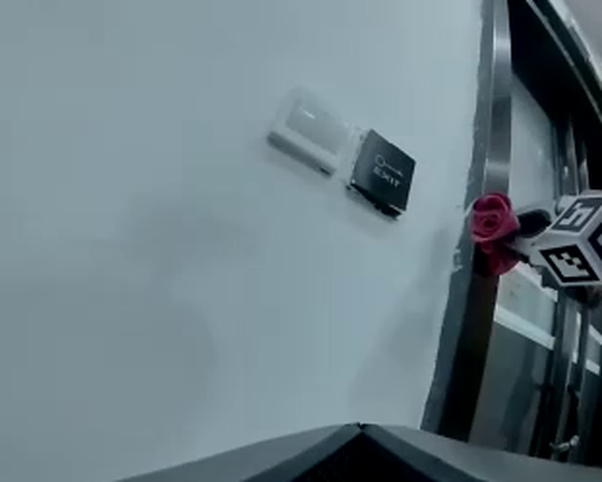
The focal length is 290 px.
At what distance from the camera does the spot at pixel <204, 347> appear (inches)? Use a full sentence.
From the lens, the spot at pixel <204, 347> is about 9.8 in away.
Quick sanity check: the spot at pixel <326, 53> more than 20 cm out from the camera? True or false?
True.
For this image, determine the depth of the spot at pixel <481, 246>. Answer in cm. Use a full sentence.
The spot at pixel <481, 246> is at a depth of 35.4 cm.
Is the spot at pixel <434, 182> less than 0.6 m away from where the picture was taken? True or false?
True.
